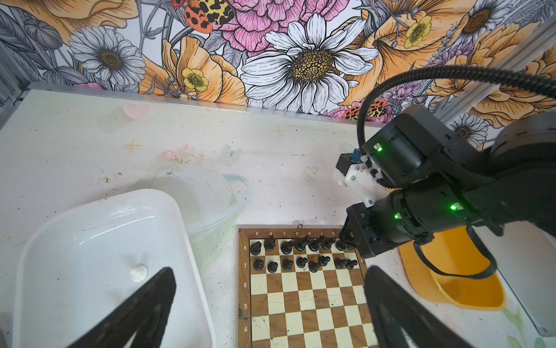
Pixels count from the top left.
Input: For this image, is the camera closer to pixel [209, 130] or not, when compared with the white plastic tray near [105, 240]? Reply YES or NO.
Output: NO.
